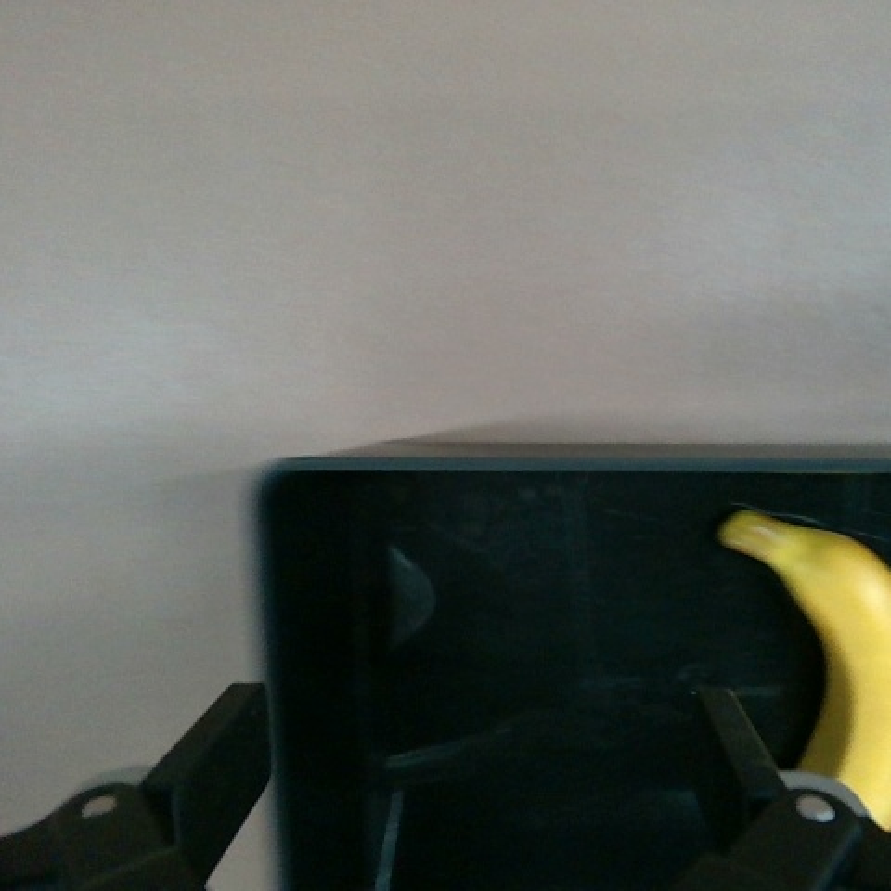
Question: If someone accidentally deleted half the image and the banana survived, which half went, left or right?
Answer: left

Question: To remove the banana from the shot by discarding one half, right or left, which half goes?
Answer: right

